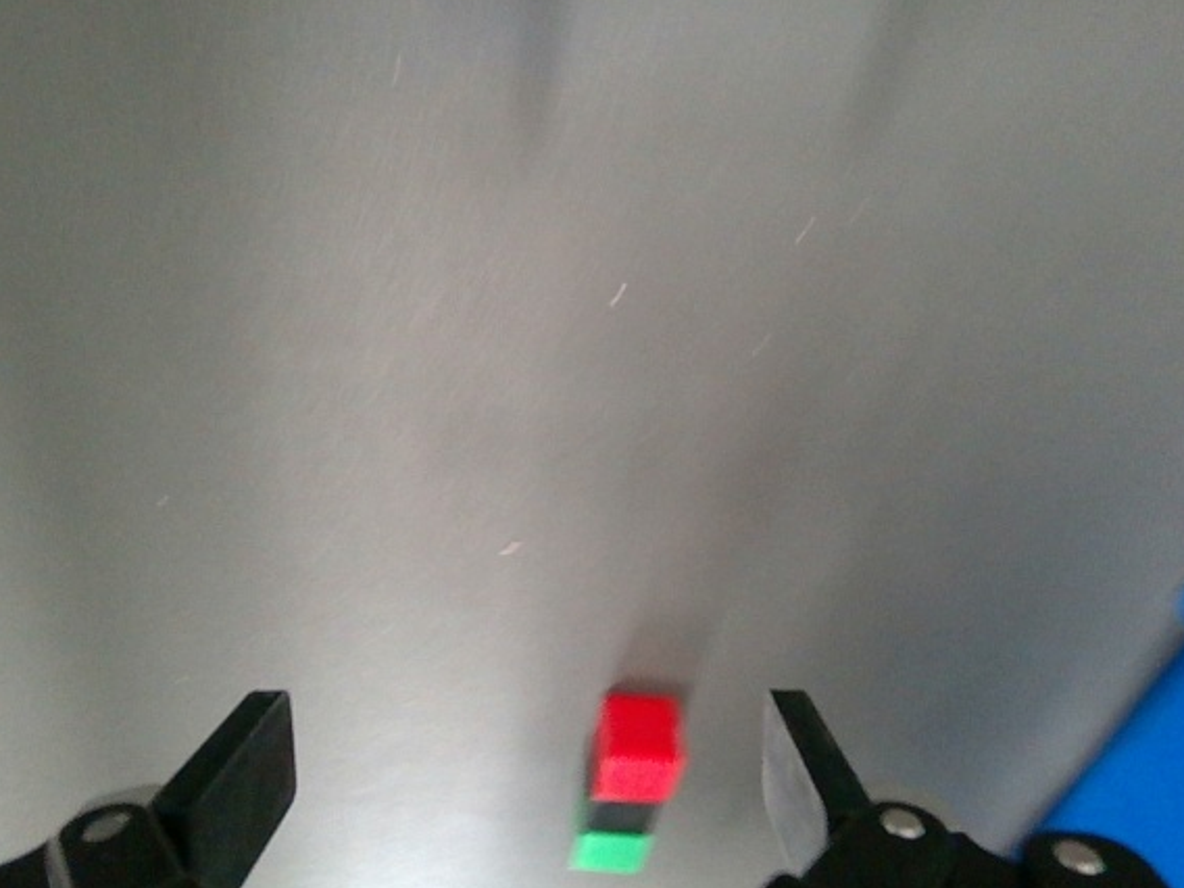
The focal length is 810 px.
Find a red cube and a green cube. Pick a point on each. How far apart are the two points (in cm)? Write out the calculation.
Red cube: at (636, 745), depth ≈ 37.3 cm
Green cube: at (599, 851), depth ≈ 43.1 cm
Gap in the image plane ≈ 8.1 cm
Depth gap = 43.1 − 37.3 = 5.8 cm
Straight-line distance = √(gap in the image plane² + depth gap²) = √(8.1² + 5.8²) = 10.0 cm
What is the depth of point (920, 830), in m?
0.10
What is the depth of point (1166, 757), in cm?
37.0
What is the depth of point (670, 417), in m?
0.30
